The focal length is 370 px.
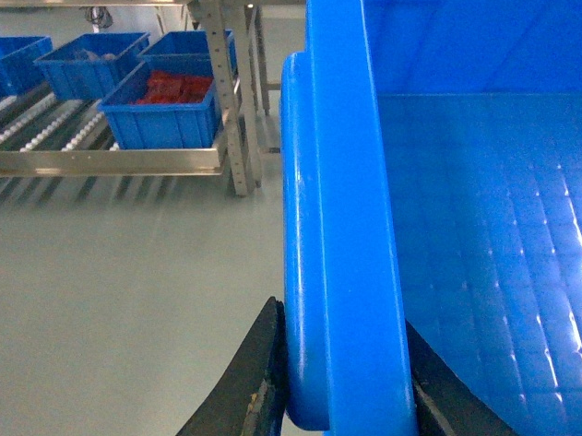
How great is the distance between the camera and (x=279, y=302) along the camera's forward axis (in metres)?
0.101

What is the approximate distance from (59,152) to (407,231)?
50.04 inches

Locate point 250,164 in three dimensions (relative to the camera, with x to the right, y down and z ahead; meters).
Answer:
(-0.163, -0.216, 1.503)

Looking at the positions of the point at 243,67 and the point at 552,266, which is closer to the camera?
the point at 552,266

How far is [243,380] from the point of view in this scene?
6.9 centimetres

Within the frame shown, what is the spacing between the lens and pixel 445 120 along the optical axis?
0.275 meters

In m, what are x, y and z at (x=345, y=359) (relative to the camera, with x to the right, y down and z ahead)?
(0.010, 0.026, 0.067)

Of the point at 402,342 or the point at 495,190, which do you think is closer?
the point at 402,342

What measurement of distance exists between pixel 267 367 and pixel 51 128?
5.588ft

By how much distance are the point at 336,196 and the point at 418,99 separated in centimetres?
24.3

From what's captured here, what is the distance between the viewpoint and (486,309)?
0.741ft

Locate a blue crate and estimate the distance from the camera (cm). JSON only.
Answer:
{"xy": [165, 111], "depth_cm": 114.8}

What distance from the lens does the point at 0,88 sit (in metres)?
1.574

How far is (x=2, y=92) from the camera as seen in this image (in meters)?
1.581

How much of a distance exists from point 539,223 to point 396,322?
9.31 inches

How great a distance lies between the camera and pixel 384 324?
68 mm

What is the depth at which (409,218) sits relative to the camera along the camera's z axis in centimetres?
25.2

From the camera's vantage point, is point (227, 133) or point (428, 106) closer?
point (428, 106)
